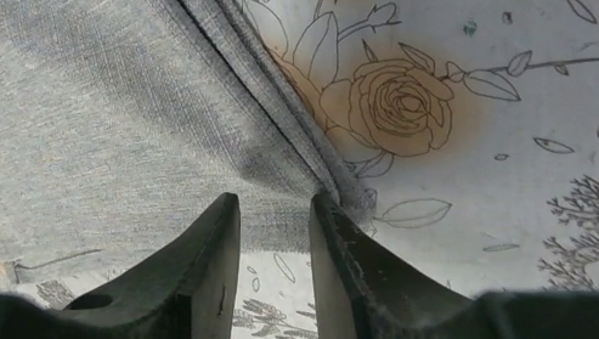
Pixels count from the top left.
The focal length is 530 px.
- Say the depth of the spot at (130,284). A rough figure will do. Don't use digits.
- eight centimetres
- the depth at the spot at (447,184)? A rough figure will do. Don't use digits.
- thirteen centimetres
- Work out how far the spot at (254,280) is from the camera's viewpoint. A rough figure will do. Don't use digits.
- twenty centimetres
- I'd like the distance from the camera to the spot at (325,271). A rough figure will do. Don't use digits.
- eleven centimetres
